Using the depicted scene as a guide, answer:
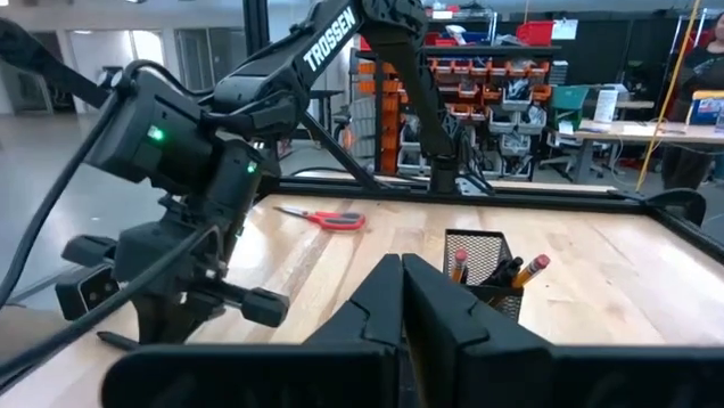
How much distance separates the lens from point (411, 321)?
85 mm

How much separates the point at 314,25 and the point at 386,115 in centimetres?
213.9

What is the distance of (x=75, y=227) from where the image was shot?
2515 millimetres

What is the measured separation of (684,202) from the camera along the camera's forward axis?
0.64 metres

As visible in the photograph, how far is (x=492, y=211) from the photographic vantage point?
67.4 cm

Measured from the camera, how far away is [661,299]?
41.2 cm

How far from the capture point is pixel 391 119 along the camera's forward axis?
245.8cm

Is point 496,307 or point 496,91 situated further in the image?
point 496,91

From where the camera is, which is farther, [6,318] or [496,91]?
[496,91]

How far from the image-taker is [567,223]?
0.61 metres

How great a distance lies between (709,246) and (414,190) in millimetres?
451

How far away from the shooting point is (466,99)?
2142 millimetres

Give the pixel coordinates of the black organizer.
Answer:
(486,263)

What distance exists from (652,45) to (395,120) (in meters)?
2.95

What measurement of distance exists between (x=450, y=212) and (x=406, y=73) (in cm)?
26.0

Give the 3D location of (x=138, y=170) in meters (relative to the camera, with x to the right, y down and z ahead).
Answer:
(-0.157, -0.024, 0.257)

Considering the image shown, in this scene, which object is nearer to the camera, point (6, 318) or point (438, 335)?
point (438, 335)

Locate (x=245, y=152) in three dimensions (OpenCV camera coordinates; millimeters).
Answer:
(-97, -43, 308)
